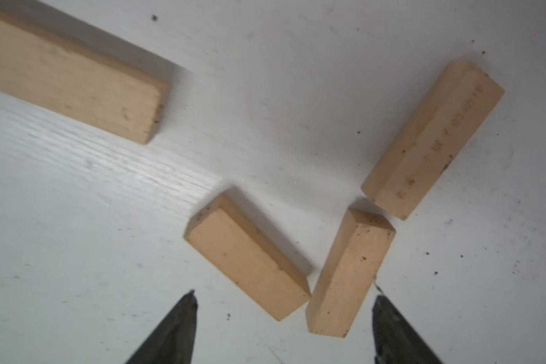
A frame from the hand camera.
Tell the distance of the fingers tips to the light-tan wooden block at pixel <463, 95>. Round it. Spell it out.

twelve centimetres

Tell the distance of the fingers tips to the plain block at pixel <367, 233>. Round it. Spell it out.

seven centimetres

